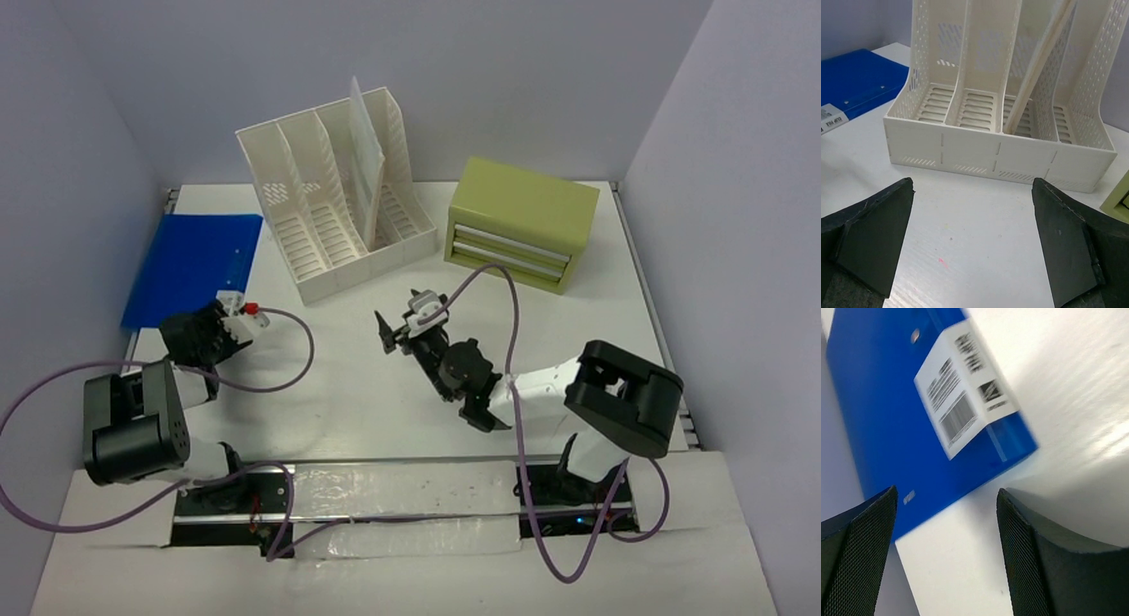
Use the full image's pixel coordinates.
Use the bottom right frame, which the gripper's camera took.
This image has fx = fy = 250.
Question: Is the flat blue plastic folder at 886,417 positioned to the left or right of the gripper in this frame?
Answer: left

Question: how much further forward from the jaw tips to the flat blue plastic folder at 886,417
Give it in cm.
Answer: 11.0

